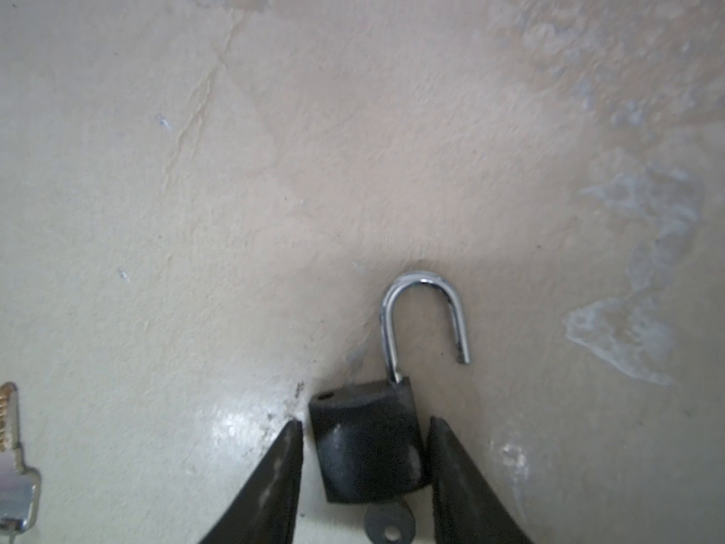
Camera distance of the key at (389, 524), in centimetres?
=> about 10 centimetres
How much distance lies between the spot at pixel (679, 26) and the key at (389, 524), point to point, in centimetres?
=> about 16 centimetres
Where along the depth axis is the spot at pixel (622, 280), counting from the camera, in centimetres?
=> about 9 centimetres
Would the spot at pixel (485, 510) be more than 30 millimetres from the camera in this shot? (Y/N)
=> Y
